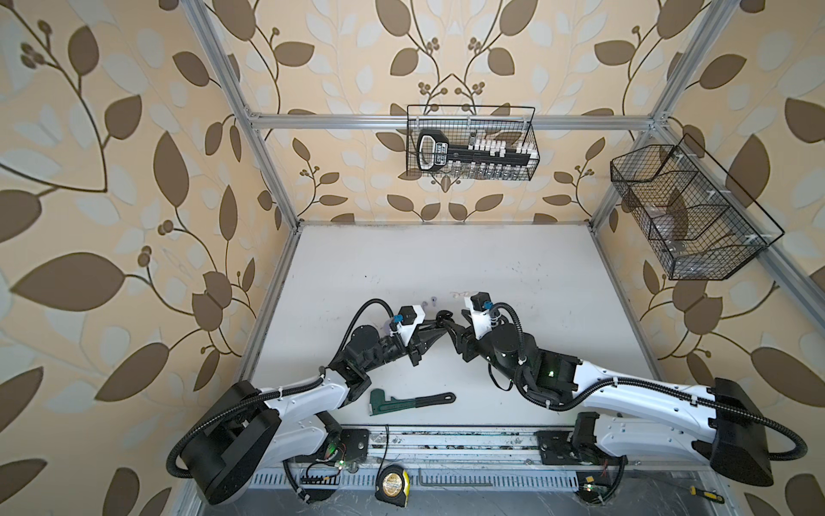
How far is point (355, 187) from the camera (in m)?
1.142
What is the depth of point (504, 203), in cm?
118.5
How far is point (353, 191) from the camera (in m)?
1.147
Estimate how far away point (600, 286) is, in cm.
105.2
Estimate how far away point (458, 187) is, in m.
1.131
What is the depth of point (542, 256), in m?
1.141
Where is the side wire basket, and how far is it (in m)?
(678, 204), 0.816 m
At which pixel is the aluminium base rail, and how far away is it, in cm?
(455, 459), 74.3 cm
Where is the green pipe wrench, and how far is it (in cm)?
(377, 405), 80.1 cm
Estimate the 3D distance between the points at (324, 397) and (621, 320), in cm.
89.1
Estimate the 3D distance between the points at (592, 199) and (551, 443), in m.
0.841
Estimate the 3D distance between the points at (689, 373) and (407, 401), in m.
0.736
